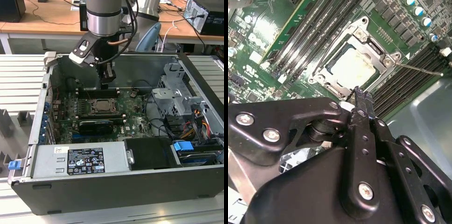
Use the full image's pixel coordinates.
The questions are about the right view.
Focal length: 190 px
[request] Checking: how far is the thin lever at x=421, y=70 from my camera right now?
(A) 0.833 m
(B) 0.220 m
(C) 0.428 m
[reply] B
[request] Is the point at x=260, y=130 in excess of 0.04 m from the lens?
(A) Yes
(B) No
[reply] A
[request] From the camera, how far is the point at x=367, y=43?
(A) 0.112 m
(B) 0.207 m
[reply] B
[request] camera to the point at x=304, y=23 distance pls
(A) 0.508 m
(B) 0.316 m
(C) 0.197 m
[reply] C
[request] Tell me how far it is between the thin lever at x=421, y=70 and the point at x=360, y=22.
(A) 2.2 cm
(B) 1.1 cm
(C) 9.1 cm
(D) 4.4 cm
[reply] C
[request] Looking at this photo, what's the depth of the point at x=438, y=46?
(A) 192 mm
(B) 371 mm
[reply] A
